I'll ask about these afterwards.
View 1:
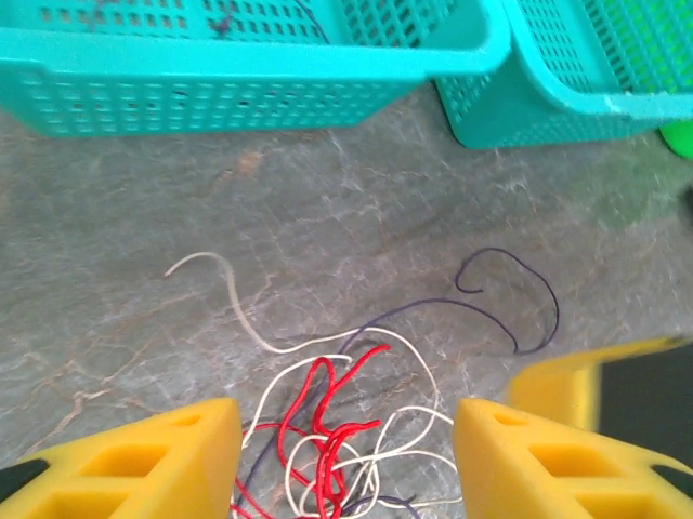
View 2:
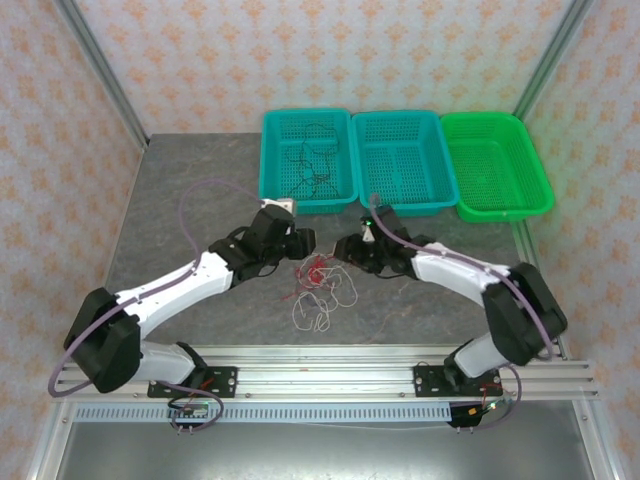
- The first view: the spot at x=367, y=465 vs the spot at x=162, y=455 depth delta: 160 mm
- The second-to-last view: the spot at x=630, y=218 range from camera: 370 mm
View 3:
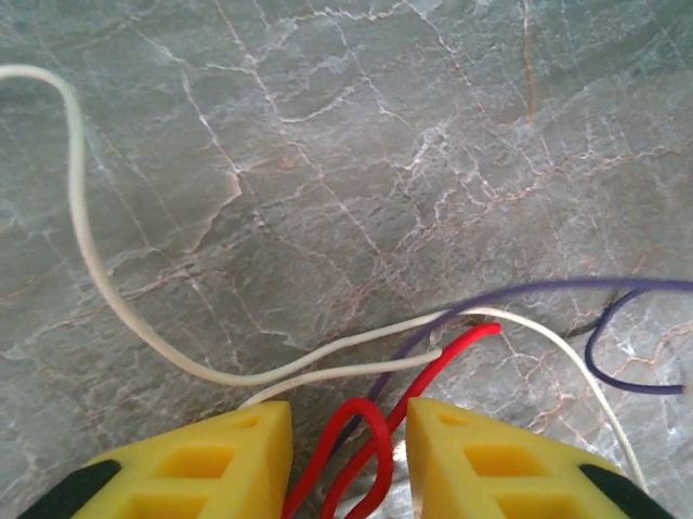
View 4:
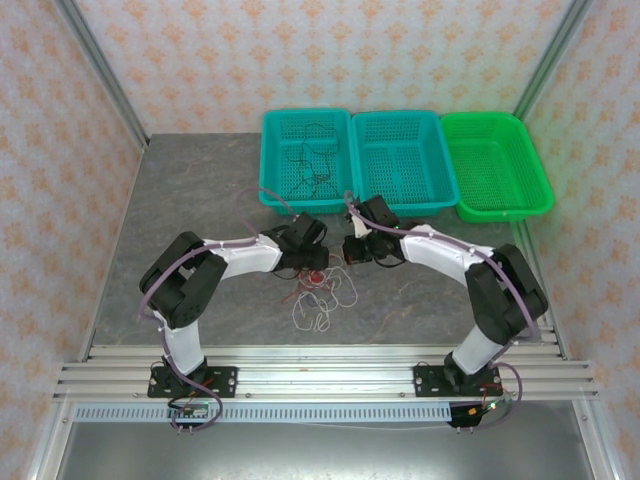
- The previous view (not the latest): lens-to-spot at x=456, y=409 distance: 84 mm
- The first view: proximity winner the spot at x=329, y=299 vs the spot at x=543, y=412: The spot at x=543, y=412
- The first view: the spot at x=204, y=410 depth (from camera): 83 mm
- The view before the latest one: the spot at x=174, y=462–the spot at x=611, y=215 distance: 123 mm
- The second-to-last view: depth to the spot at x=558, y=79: 112 mm
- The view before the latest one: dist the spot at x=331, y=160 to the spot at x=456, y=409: 58 mm
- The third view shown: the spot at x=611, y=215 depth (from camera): 118 mm
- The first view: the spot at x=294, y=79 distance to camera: 160 mm
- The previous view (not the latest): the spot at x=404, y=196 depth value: 100 mm
